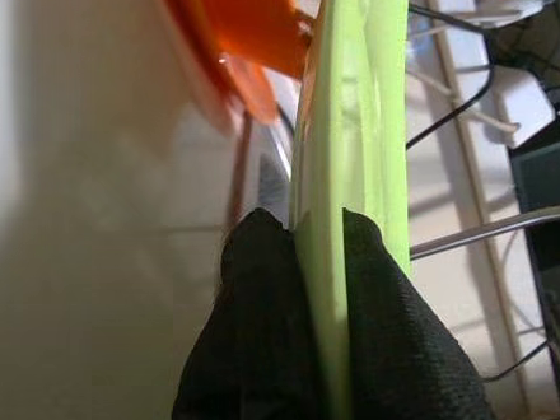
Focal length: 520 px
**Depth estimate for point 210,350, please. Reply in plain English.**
Along the camera's viewing axis, point 210,350 is 6.3 cm out.

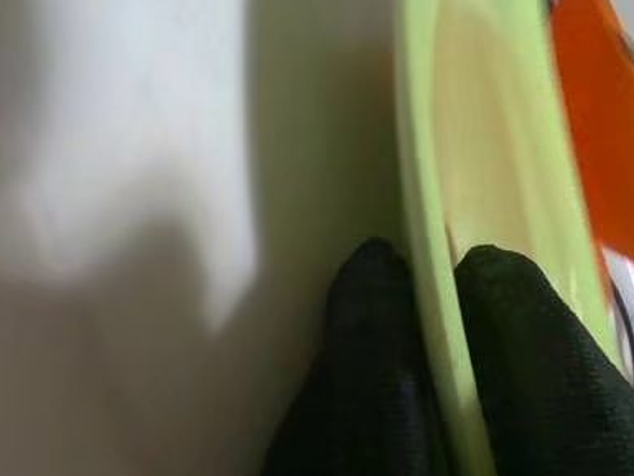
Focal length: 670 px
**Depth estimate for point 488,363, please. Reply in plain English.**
Along the camera's viewing axis, point 488,363 is 6.6 cm out.

